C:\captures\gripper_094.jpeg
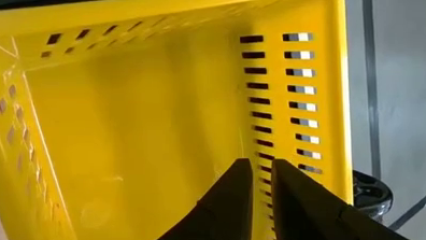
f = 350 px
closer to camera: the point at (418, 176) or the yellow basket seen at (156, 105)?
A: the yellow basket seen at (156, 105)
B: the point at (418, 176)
A
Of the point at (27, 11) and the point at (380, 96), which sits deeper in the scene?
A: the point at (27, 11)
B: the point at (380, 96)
B
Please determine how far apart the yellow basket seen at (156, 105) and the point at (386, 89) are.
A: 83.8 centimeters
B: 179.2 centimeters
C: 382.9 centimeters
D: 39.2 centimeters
B
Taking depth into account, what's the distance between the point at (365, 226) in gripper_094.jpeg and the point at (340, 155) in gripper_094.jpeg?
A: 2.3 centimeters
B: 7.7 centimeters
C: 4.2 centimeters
B
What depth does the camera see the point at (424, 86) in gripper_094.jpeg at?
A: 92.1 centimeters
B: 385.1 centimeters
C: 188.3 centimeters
C
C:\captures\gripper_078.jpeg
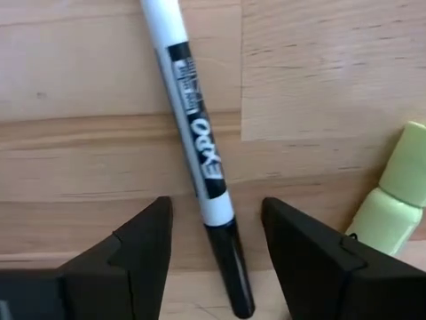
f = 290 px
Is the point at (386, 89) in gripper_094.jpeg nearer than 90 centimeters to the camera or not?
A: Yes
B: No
B
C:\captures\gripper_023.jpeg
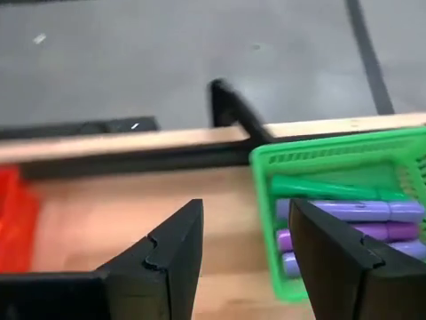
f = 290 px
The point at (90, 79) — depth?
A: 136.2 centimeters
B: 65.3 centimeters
A
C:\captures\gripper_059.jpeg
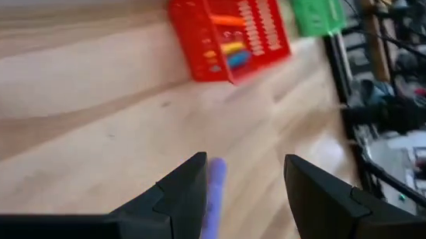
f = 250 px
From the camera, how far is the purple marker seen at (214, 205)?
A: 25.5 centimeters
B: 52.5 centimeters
A
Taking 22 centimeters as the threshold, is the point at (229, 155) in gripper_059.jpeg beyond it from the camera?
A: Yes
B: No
A
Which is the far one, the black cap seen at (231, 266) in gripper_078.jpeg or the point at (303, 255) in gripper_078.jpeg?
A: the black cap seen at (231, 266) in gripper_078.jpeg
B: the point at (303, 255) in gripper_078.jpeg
A
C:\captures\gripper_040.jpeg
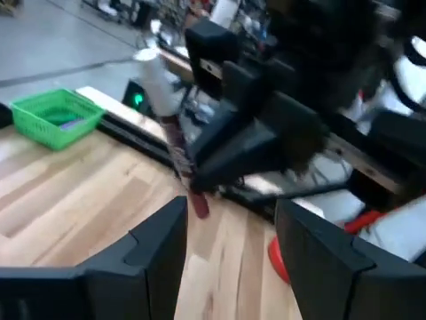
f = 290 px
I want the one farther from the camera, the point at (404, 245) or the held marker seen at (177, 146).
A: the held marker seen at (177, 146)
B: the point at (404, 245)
B
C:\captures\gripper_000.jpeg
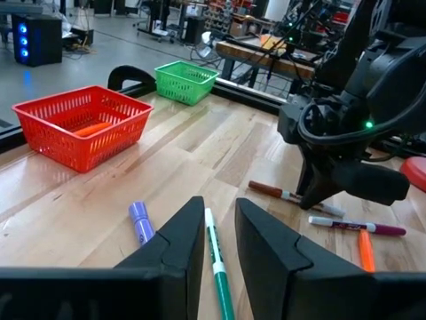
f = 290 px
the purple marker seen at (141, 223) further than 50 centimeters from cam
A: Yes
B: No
B
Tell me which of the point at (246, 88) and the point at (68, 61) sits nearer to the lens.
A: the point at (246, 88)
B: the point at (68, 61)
A
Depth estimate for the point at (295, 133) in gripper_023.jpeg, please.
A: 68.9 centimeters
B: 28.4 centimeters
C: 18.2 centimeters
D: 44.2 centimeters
B
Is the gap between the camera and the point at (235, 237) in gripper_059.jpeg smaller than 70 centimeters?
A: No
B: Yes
B
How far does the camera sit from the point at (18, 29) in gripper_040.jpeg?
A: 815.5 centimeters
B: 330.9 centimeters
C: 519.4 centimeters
B
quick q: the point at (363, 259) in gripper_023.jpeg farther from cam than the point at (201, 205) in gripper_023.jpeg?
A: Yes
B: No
B
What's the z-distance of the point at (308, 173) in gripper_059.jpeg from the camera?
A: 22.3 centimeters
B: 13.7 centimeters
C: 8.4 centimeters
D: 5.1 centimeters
C
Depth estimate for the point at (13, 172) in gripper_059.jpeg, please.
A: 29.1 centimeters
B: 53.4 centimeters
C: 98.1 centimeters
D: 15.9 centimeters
D
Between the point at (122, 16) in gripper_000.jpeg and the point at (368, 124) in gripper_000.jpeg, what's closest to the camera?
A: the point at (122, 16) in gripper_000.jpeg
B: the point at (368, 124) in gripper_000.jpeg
B
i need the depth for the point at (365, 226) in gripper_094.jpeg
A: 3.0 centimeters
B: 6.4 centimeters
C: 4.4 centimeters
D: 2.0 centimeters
B
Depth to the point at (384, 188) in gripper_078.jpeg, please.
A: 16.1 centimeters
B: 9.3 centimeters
B
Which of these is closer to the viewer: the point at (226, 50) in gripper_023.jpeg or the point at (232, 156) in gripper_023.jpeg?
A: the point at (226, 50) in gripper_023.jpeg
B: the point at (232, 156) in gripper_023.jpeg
B
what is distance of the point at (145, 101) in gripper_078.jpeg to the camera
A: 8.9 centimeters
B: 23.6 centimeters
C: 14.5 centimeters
A
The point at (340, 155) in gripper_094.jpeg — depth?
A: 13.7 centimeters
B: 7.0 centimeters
A
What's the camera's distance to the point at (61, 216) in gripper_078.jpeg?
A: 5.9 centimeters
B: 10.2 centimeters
B
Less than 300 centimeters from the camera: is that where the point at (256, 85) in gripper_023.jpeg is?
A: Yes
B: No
A
